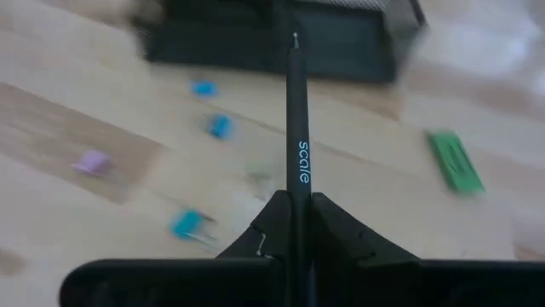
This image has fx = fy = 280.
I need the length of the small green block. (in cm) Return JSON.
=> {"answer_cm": 4.6}
